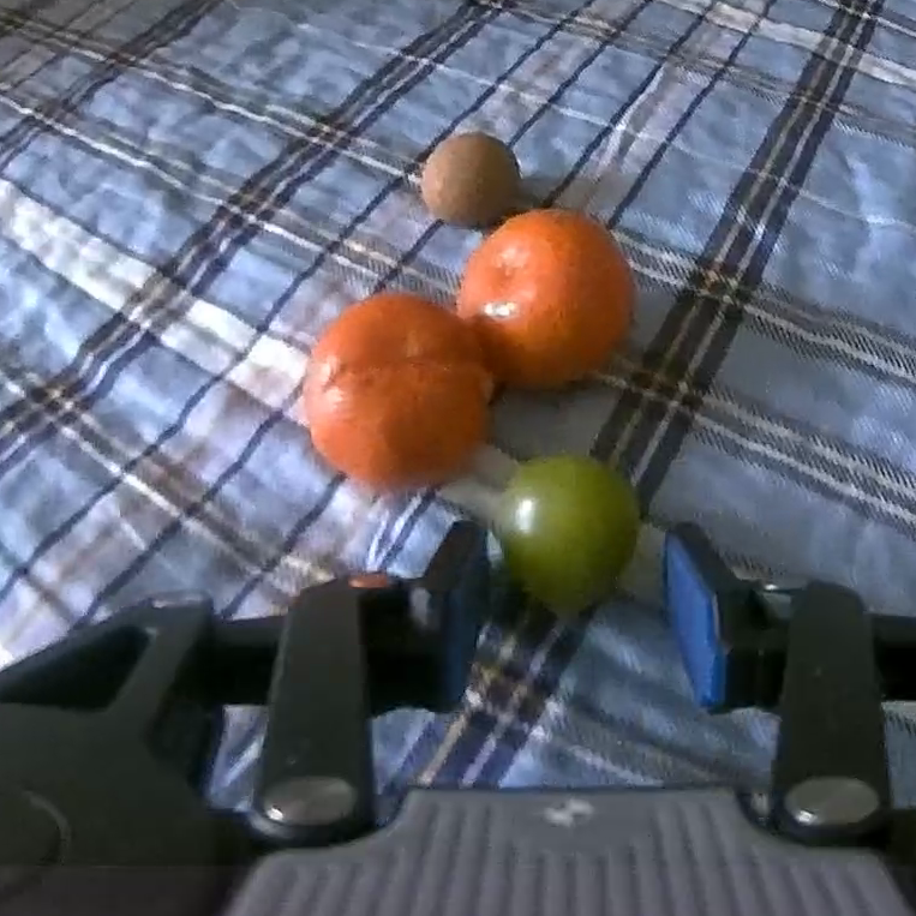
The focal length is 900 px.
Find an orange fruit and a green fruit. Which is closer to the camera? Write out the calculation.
Orange fruit: at (549, 285), depth ≈ 18.2 cm
Green fruit: at (569, 512), depth ≈ 15.8 cm
Depths: 15.8 < 18.2
Closer: green fruit
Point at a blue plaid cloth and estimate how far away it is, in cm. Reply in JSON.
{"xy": [29, 285], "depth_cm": 21.6}
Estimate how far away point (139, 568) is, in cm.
15.9
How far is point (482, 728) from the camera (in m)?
0.145
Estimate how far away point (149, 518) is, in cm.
16.9
